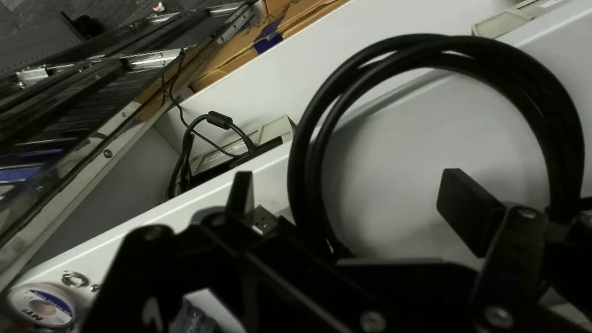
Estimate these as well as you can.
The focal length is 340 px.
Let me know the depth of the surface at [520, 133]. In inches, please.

8

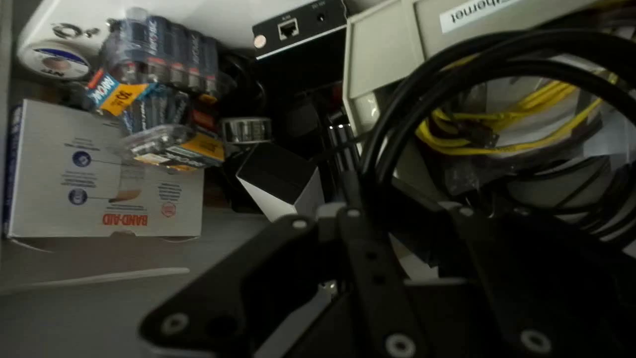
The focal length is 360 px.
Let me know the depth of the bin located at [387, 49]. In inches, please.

12

